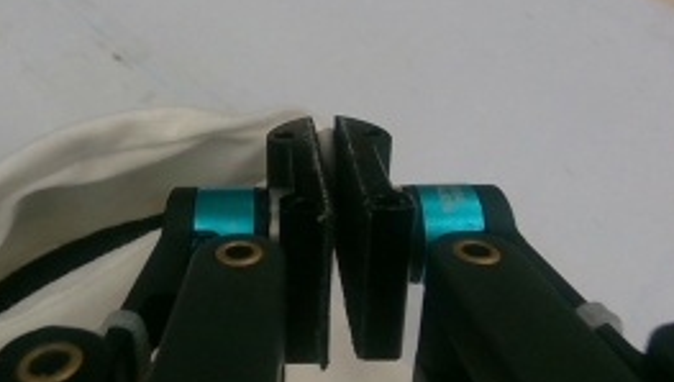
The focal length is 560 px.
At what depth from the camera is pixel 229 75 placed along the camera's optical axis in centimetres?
24.9

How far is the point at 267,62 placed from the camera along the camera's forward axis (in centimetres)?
25.5

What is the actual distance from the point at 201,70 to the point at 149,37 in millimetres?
36

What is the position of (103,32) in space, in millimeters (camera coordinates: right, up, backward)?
(-116, 79, -262)

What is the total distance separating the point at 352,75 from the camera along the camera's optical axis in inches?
9.92

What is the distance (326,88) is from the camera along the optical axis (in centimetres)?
24.8

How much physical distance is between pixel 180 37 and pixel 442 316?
22.8cm

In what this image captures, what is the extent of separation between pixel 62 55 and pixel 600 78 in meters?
0.247

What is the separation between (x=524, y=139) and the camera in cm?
23.7

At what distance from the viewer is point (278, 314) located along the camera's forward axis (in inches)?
2.37

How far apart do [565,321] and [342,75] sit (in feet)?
0.659

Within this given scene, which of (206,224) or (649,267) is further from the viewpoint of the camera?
(649,267)

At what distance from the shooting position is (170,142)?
0.149m

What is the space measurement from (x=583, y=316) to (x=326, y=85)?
0.630ft

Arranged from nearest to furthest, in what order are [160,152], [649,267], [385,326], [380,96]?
[385,326] < [160,152] < [649,267] < [380,96]

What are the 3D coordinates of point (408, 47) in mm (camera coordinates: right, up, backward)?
(33, 67, -263)

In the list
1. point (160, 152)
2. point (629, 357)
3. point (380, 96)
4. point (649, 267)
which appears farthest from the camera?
point (380, 96)

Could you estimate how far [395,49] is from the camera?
26.2cm

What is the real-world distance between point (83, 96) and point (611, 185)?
0.730 ft

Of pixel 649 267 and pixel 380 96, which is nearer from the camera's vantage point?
pixel 649 267

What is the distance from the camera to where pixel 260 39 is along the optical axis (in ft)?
0.863

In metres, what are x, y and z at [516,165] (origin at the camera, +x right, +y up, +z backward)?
(0.070, 0.010, -0.229)

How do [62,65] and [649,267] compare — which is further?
[62,65]
